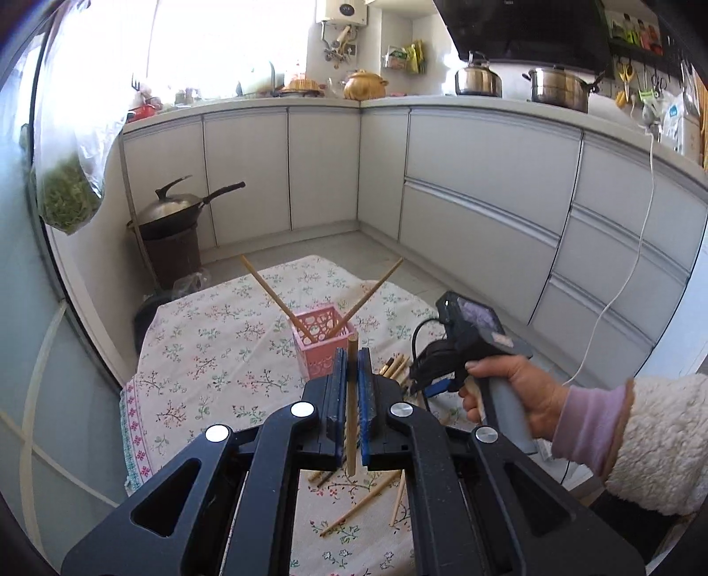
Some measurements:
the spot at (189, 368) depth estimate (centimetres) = 40
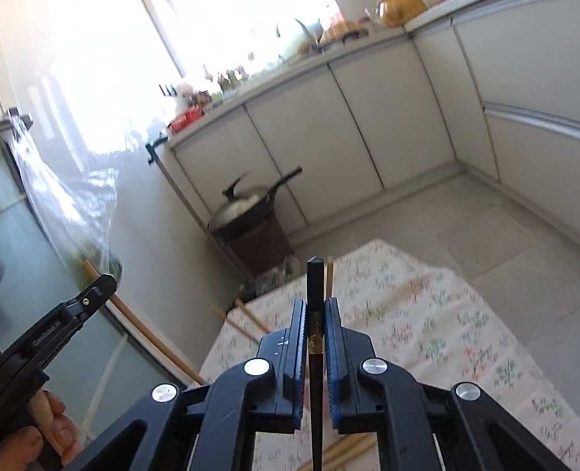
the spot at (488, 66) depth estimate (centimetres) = 64
